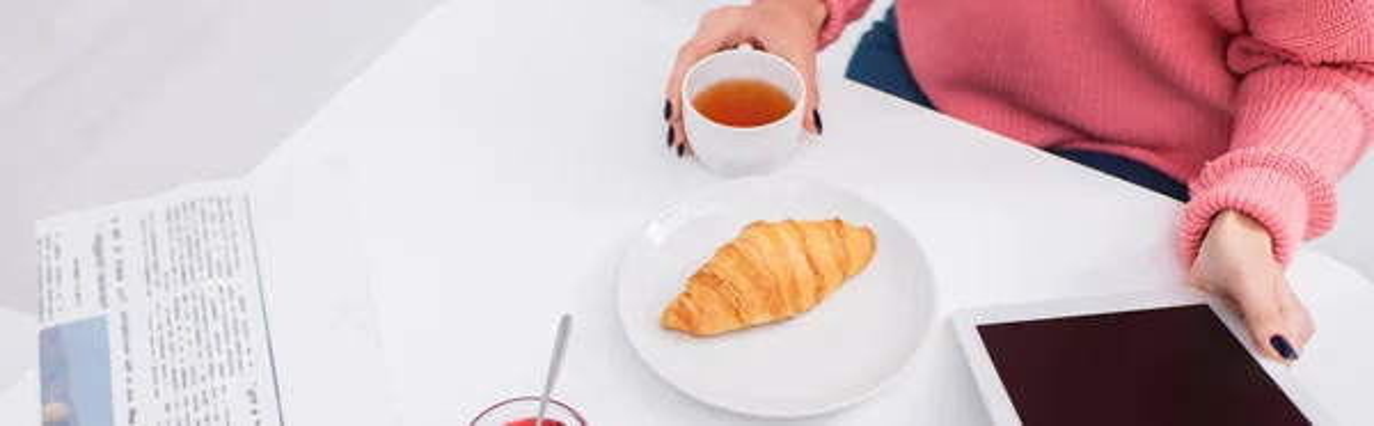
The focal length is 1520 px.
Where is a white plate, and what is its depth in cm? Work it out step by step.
Pixel: (788, 346)
Edge pixels: (617, 282), (930, 324)
Apparent size = sqrt((930 - 617)^2 + (324 - 282)^2) = 316 px
Actual size: about 20.5 cm
Distance from the camera = focal length * actual size / apparent size = 1520 * 20.5 / 316 = 98.6 cm
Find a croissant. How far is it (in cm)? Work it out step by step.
Pixel: (770, 275)
Edge pixels: (660, 321), (871, 232)
Apparent size = sqrt((871 - 660)^2 + (321 - 232)^2) = 229 px
Actual size: about 14.6 cm
Distance from the camera = focal length * actual size / apparent size = 1520 * 14.6 / 229 = 96.9 cm
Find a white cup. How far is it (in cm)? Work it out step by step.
Pixel: (736, 138)
Edge pixels: (743, 175), (745, 44)
Apparent size = sqrt((745 - 743)^2 + (175 - 44)^2) = 131 px
Actual size: about 9.2 cm
Distance from the camera = focal length * actual size / apparent size = 1520 * 9.2 / 131 = 106.7 cm
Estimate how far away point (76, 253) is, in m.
1.025
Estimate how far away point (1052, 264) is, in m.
1.036
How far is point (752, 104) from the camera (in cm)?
109.7
